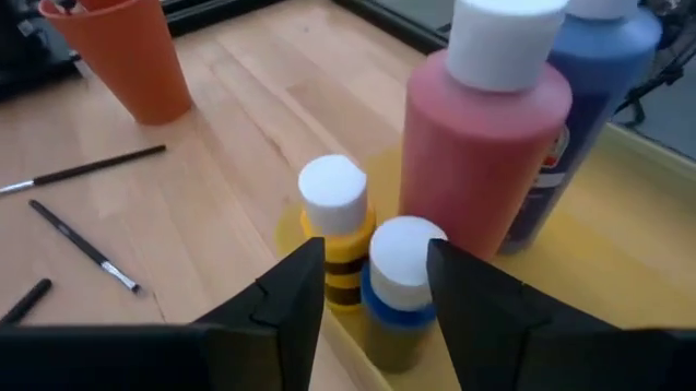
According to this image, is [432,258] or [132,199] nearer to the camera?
[432,258]

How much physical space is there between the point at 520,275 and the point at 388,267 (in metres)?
0.138

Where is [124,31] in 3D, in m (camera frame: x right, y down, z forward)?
(-0.166, -0.122, 0.259)

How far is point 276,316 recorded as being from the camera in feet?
0.202

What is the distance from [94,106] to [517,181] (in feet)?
1.334

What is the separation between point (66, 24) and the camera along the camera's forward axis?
9.71 inches

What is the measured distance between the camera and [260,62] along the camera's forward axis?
388 millimetres

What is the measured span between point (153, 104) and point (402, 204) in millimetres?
269

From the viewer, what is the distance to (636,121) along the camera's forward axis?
1.479 metres

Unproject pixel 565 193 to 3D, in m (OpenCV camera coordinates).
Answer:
(0.154, -0.001, 0.249)

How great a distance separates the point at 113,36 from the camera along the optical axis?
0.846 ft

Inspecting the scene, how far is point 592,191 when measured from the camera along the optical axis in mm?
248

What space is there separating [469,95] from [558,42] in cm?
5.1

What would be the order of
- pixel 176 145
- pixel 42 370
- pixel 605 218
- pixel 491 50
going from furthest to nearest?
pixel 176 145 > pixel 605 218 > pixel 491 50 > pixel 42 370

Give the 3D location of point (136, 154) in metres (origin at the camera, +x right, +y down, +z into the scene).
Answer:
(-0.181, -0.035, 0.301)

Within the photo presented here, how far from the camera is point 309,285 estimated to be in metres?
0.080

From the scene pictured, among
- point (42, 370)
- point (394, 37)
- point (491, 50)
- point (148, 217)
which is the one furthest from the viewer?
point (394, 37)

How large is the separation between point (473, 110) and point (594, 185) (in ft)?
0.681

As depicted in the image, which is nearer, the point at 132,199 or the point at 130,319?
the point at 130,319

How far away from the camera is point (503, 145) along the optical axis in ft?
0.329

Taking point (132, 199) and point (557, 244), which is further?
point (132, 199)

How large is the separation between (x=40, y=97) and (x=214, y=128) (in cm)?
21.9

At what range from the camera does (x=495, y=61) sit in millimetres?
92
